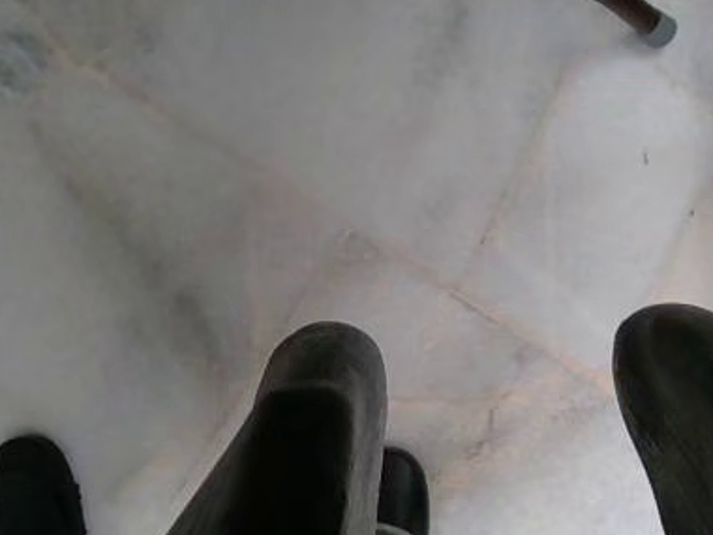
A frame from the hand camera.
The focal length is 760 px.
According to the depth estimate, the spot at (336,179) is 665 millimetres from the camera.
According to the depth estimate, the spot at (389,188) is 660 millimetres from the camera.
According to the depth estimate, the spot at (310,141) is 671 millimetres from the camera.
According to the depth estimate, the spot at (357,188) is 663 millimetres from the camera.
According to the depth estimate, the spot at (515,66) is 660 millimetres from the camera.
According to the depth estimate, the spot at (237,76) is 682 millimetres from the camera.
